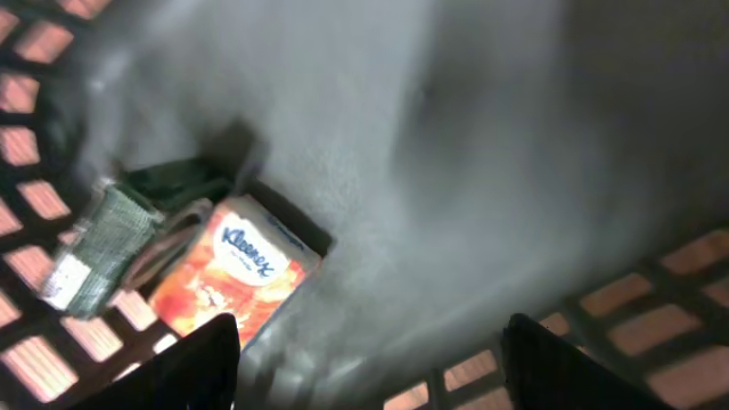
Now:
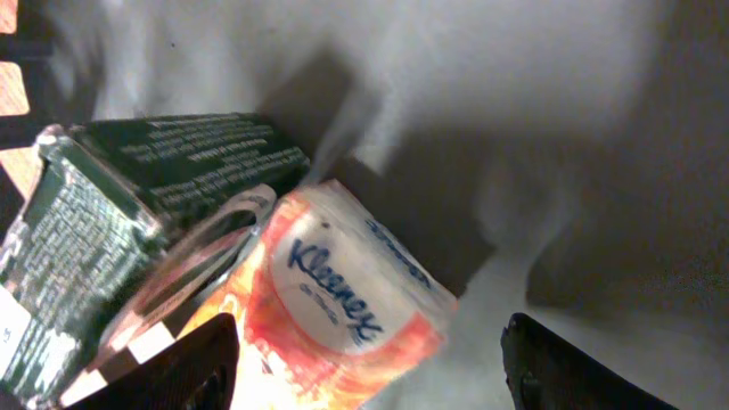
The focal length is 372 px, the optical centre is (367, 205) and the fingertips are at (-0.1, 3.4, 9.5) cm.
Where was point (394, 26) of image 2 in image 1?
[275, 108]
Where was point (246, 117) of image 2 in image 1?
[193, 161]
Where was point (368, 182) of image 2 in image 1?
[266, 194]
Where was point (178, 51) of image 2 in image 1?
[142, 120]
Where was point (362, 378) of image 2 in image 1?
[267, 298]
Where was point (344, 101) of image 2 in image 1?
[250, 149]
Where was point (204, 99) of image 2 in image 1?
[161, 150]
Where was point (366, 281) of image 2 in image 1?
[265, 245]
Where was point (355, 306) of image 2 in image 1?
[259, 259]
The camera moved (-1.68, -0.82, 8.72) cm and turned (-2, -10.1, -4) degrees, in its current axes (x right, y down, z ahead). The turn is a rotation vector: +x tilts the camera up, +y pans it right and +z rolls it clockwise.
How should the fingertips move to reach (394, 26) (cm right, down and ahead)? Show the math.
Same point in image 1: (275, 108)
Lens distortion: small
With the camera's turn undone = (275, 108) rotated by (2, 10.1, 4) degrees = (349, 93)
Parallax in y = 93 - 26 = 67 px
Pixels from centre = 93 - 205 = -112 px
Depth = (focal length · move down - pixels from centre · move ahead) / parallax = (372 · (-0.82) - (-112) · 8.72) / 67 = (-305.04 - (-976.64)) / 67 = 671.6 / 67 = 10.0 cm
Right of the camera = (x - centre x) · depth / focal length = (394 - 367) · 10.0 / 372 = 0.7 cm
Down from the camera = (y - centre y) · depth / focal length = (26 - 205) · 10.0 / 372 = -4.8 cm
Offset = (right, down, depth) - fingertips = (0.7, -4.8, 10.0) - (-0.1, 3.4, 9.5) = (0.8, -8.2, 0.5) cm
Between the fingers? no
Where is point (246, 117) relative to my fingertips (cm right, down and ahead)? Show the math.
Same point in image 1: (193, 161)
Lens distortion: small
With the camera's turn undone = (193, 161) rotated by (2, 10.1, 4) degrees = (270, 142)
Parallax in y = 142 - 117 = 25 px
Pixels from centre = 142 - 205 = -63 px
Depth = (focal length · move down - pixels from centre · move ahead) / parallax = (372 · (-0.82) - (-63) · 8.72) / 25 = (-305.04 - (-549.36)) / 25 = 244.32 / 25 = 9.8 cm
Right of the camera = (x - centre x) · depth / focal length = (246 - 367) · 9.8 / 372 = -3.2 cm
Down from the camera = (y - centre y) · depth / focal length = (117 - 205) · 9.8 / 372 = -2.3 cm
Offset = (right, down, depth) - fingertips = (-3.2, -2.3, 9.8) - (-0.1, 3.4, 9.5) = (-3.1, -5.7, 0.3) cm
Between the fingers? no
